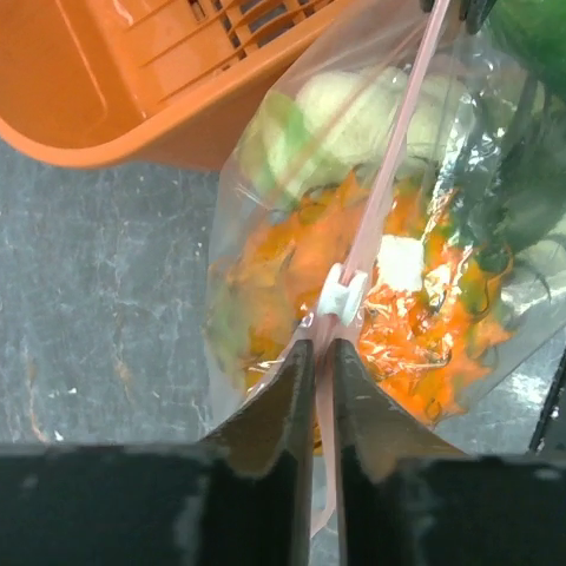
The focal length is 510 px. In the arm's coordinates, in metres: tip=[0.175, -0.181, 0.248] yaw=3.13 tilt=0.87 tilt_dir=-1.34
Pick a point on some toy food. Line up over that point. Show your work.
Toy food: pixel (413, 324)
Where the gripper would land: (412, 296)
Gap right in the image ~ 0.025 m
Gap up in the image ~ 0.005 m, after correcting for the viewing angle (in raw pixels, the point is below the landing spot)
Image right, in the arm's axes = (cos(yaw), sin(yaw)) = (cos(3.13), sin(3.13)) = (-1.000, 0.012)
Image up, in the arm's axes = (-sin(yaw), cos(yaw)) = (-0.012, -1.000)
Move = gap right * image right + gap up * image up = 0.025 * (-1.000, 0.012) + 0.005 * (-0.012, -1.000) = (-0.025, -0.005) m
Goal = tip + move = (0.175, -0.181) + (-0.025, -0.005) = (0.150, -0.186) m
Distance to move = sqrt((-0.025)**2 + (-0.005)**2) = 0.025 m
Lined up to begin with (within 0.02 m)? 0.025 >= 0.02, so no
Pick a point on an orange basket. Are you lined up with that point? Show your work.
Orange basket: pixel (58, 106)
Where the gripper would land: (412, 296)
Gap right in the image ~ -0.200 m
Gap up in the image ~ 0.121 m
Image right, in the arm's axes = (cos(yaw), sin(yaw)) = (cos(3.13), sin(3.13)) = (-1.000, 0.012)
Image up, in the arm's axes = (-sin(yaw), cos(yaw)) = (-0.012, -1.000)
Move = gap right * image right + gap up * image up = -0.200 * (-1.000, 0.012) + 0.121 * (-0.012, -1.000) = (0.199, -0.123) m
Goal = tip + move = (0.175, -0.181) + (0.199, -0.123) = (0.374, -0.304) m
Distance to move = sqrt(0.199**2 + (-0.123)**2) = 0.234 m
Lined up (within 0.02 m)? 0.234 >= 0.02, so no
